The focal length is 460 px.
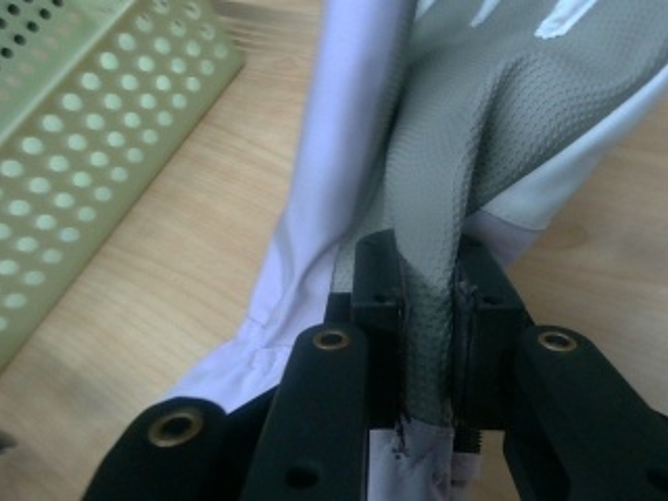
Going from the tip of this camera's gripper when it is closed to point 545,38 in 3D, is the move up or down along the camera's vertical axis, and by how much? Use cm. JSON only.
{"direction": "up", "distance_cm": 5.2}

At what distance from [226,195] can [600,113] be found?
8.83 inches

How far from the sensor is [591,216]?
189mm

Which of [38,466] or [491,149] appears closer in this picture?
[491,149]

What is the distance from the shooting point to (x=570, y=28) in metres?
0.093

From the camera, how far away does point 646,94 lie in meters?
0.086

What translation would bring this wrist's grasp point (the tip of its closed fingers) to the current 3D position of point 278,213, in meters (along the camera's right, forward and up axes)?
(-0.049, 0.144, 0.027)

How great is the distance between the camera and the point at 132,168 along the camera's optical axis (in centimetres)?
29.1

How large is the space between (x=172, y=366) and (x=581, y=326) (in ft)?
0.632

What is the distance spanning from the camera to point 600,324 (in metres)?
0.169

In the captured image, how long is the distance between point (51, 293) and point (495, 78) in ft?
0.927

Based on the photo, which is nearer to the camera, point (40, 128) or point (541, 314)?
point (541, 314)

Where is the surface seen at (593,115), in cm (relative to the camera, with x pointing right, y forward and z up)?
(5.1, 8.5, 2.7)

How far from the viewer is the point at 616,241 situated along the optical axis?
0.181 m

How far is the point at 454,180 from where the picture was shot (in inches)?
3.45

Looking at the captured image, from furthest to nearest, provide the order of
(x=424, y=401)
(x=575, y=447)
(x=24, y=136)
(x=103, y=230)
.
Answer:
(x=103, y=230) → (x=24, y=136) → (x=424, y=401) → (x=575, y=447)

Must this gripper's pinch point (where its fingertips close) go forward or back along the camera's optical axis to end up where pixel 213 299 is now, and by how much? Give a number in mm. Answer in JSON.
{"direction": "forward", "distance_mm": 135}

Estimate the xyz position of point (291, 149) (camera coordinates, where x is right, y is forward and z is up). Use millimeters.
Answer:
(-25, 275, 61)

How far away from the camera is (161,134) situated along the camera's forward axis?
0.298m

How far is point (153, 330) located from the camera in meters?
0.251

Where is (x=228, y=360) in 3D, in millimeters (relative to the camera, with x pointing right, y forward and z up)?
(-49, 220, -52)

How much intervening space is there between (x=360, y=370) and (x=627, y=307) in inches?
6.01

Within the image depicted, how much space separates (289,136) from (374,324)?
0.730 feet

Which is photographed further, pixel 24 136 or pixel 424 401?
pixel 24 136

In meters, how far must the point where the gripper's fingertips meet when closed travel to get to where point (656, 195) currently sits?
0.143

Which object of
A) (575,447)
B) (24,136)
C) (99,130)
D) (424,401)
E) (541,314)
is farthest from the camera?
(99,130)

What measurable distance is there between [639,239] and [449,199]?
138mm
